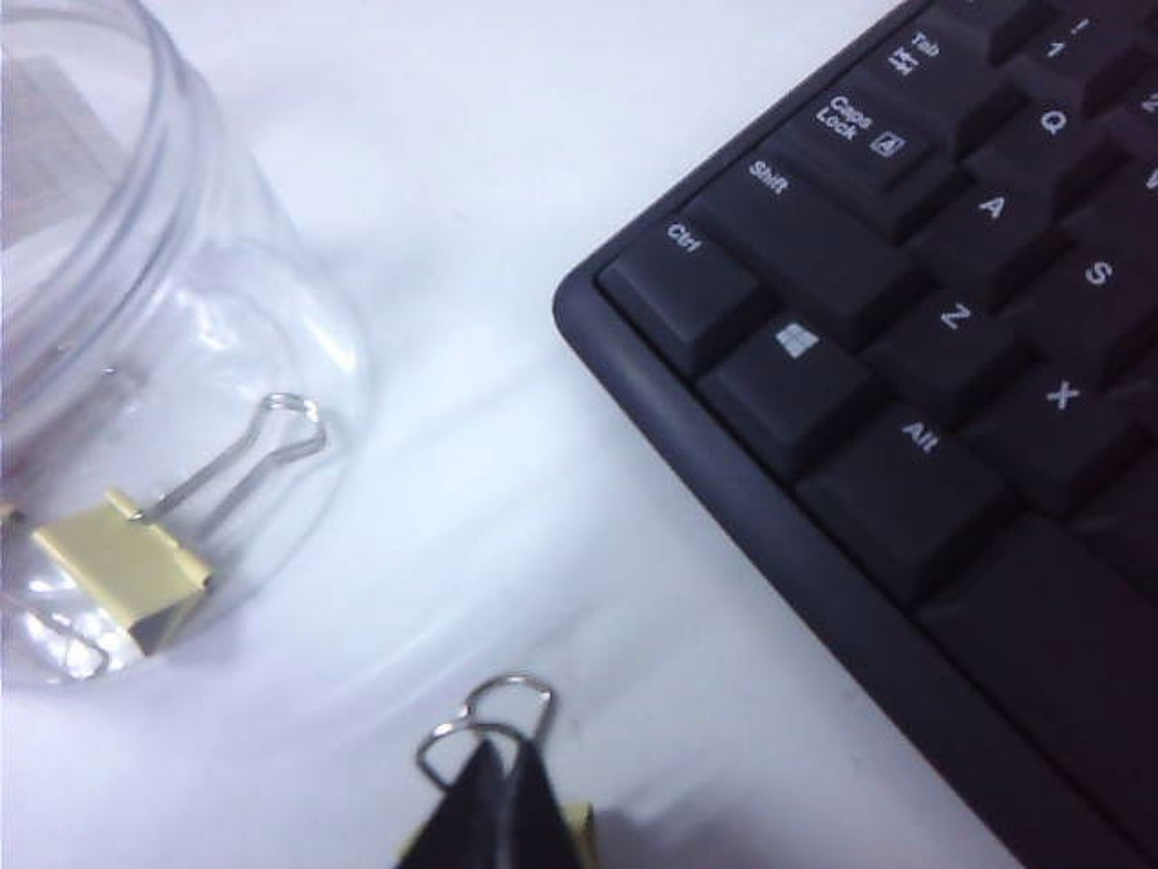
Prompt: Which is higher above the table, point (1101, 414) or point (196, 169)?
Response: Point (196, 169)

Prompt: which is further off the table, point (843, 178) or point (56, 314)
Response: Point (56, 314)

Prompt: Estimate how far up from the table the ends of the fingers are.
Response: 34mm

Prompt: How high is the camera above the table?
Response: 134mm

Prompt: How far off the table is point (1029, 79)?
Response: 30mm

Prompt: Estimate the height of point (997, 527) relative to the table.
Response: 22mm

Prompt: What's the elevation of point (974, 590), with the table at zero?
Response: 21mm

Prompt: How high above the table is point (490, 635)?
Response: 0mm

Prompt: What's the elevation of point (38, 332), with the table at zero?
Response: 66mm

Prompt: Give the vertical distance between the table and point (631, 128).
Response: 0mm

